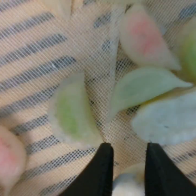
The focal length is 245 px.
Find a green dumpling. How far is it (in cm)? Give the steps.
Pixel: (71, 111)
Endpoints: (61, 81), (81, 149)
Apparent size = √((81 - 61)² + (149 - 81)²) = 71 px
Physical size ≈ 4.3 cm
Depth = focal length · physical size / apparent size = 245 · 4.3 / 71 = 14.8 cm
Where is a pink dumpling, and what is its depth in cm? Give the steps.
Pixel: (144, 38)
Endpoints: (126, 54), (162, 34)
Apparent size = √((162 - 126)² + (54 - 34)²) = 41 px
Physical size ≈ 2.3 cm
Depth = focal length · physical size / apparent size = 245 · 2.3 / 41 = 13.7 cm
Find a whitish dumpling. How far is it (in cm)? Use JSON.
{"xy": [186, 114], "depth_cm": 14.3}
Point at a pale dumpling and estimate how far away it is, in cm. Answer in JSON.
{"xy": [127, 184], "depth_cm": 12.1}
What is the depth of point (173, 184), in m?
0.079
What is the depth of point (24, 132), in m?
0.147
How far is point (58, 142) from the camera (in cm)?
14.9
